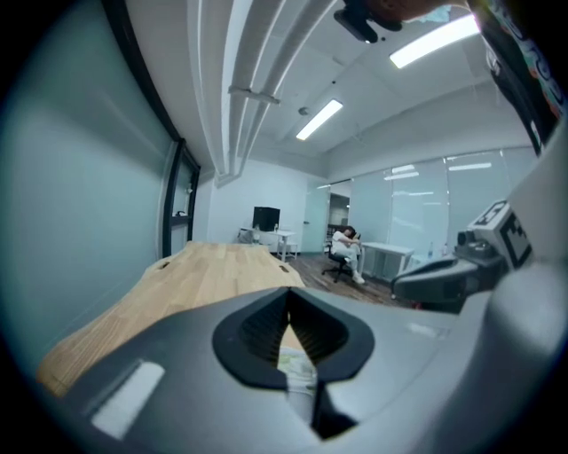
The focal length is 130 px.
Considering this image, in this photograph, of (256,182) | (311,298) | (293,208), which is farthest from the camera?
(293,208)

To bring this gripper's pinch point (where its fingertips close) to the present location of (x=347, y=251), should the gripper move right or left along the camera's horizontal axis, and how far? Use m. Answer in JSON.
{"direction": "right", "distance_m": 1.109}

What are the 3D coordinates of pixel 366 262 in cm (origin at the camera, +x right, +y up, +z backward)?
(183.7, -94.9, -272.1)

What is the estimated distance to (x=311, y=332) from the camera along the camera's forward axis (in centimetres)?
7.4

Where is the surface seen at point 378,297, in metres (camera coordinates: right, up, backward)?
(1.472, -1.210, -1.706)

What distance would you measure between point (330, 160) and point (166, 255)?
194.92 inches

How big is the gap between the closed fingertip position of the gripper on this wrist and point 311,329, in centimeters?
4.1

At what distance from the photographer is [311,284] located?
2.191 metres

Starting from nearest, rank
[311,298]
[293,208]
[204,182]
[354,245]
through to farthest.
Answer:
[311,298]
[204,182]
[354,245]
[293,208]

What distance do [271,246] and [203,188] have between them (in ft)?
7.002

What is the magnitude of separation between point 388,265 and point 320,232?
2.259 metres

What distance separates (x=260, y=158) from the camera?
135.57 inches

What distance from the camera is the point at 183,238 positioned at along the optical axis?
1818mm

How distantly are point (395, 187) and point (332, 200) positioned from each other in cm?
227.0

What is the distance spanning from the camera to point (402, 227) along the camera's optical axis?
2.144 meters

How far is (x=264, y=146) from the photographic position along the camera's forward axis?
348.3 centimetres

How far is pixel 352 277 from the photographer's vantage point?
209.0 cm

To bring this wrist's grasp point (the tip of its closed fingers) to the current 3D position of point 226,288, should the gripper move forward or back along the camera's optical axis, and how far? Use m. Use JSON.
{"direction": "forward", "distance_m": 0.373}

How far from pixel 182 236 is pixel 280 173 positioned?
2878 millimetres

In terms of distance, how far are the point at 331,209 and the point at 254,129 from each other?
376.9cm

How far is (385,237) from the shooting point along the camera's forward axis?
2.461 m

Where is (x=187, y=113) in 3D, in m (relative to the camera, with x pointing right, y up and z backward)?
(-0.759, 0.844, -0.723)

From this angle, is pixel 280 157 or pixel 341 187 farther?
pixel 341 187

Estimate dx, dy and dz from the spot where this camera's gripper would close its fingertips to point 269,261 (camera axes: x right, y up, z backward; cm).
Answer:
(-12.3, -22.7, -80.8)

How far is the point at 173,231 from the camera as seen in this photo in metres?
1.438

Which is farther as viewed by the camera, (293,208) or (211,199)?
(293,208)

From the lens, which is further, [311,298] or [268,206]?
[268,206]
